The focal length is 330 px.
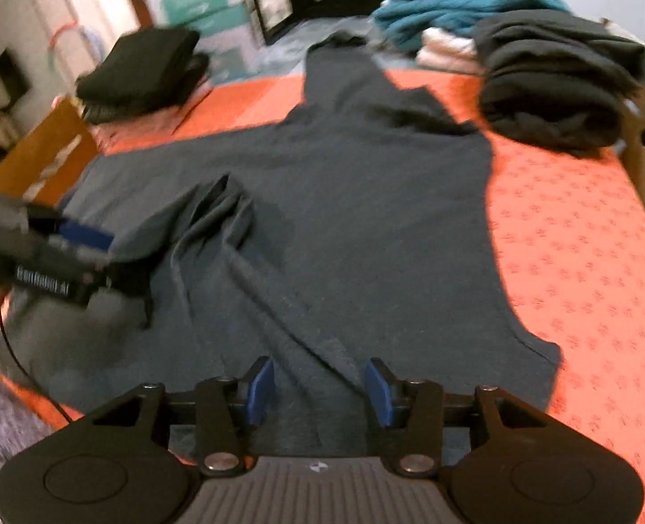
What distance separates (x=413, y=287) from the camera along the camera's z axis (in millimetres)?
222

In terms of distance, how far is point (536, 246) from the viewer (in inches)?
9.02

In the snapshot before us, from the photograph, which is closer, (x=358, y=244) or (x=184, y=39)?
(x=358, y=244)

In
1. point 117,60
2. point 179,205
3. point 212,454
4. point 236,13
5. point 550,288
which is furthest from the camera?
point 236,13

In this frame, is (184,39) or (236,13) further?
(236,13)

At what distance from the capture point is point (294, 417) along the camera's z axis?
17.8cm

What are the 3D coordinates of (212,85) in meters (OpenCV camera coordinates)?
(-0.211, -0.348, 0.556)

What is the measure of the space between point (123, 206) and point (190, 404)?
360 millimetres

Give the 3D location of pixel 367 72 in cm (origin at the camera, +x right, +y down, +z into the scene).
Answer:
(7.0, -30.0, 46.1)

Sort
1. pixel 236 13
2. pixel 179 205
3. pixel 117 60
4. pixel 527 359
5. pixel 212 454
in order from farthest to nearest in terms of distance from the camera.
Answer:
pixel 236 13 → pixel 117 60 → pixel 179 205 → pixel 527 359 → pixel 212 454

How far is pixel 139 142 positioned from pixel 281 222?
0.364 metres

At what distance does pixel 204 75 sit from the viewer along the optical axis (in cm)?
49.9

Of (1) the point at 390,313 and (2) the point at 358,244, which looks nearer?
(1) the point at 390,313

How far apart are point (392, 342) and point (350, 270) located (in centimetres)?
6.3

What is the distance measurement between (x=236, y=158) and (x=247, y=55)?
320 millimetres

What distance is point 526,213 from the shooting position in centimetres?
25.1

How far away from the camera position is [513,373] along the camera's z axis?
167 millimetres

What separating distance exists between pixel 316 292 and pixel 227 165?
20.5cm

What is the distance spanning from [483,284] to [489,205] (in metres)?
0.088

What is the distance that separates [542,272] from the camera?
214 millimetres

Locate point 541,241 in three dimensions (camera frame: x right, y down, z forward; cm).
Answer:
(18.0, -2.0, 23.1)

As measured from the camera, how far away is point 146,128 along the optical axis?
0.455 metres

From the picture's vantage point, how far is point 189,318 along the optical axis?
23.4 cm
